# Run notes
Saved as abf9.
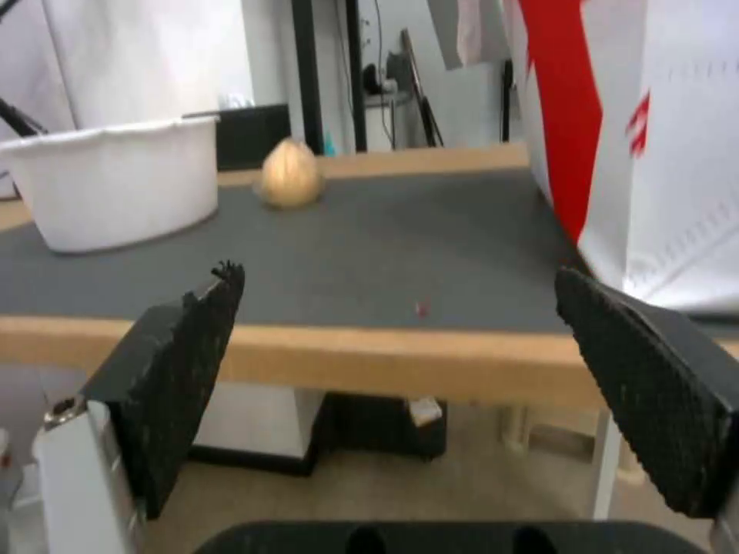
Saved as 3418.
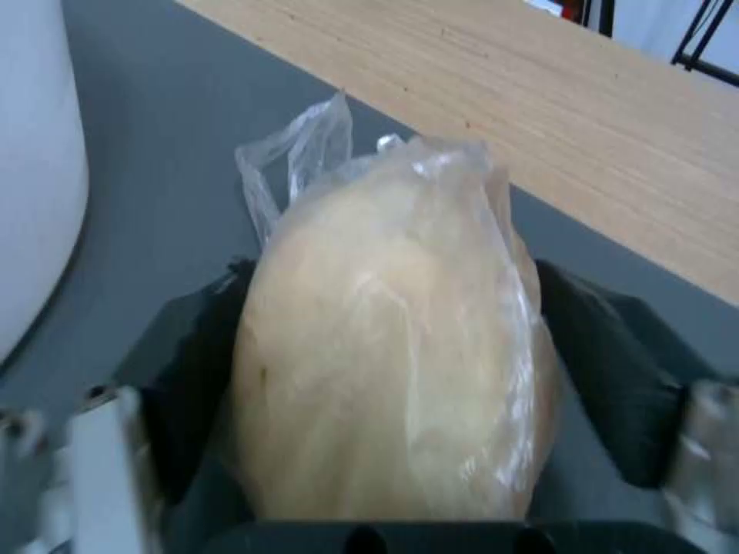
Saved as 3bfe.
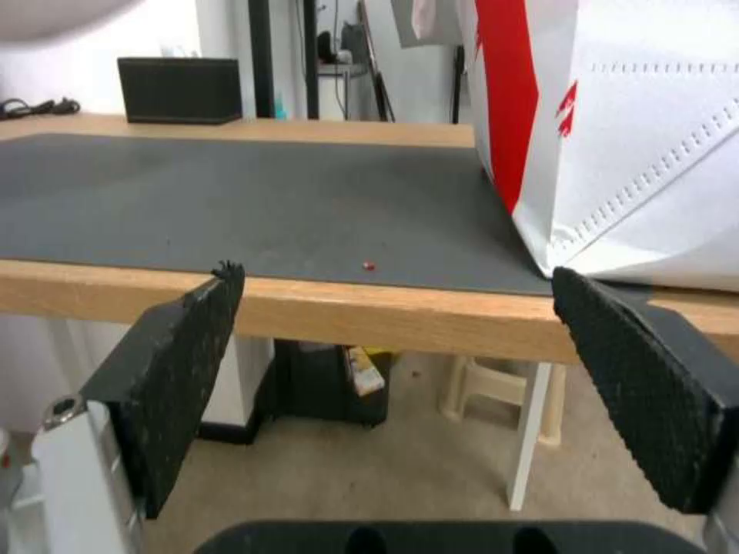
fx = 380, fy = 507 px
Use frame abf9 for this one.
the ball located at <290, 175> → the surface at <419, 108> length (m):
2.377
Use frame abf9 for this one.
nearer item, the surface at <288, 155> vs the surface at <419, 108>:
surface at <288, 155>
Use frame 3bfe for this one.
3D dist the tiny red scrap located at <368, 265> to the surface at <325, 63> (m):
1.859
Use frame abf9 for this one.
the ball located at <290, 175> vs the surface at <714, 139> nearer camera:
surface at <714, 139>
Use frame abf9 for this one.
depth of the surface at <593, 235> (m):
0.228
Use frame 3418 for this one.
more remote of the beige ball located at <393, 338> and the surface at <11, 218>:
surface at <11, 218>
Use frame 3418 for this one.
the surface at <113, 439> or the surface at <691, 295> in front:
surface at <113, 439>
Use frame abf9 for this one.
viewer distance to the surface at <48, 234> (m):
0.412
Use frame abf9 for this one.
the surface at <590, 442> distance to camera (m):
1.226
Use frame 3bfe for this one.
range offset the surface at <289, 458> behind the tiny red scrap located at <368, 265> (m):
0.896
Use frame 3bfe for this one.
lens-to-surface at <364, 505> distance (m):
1.046
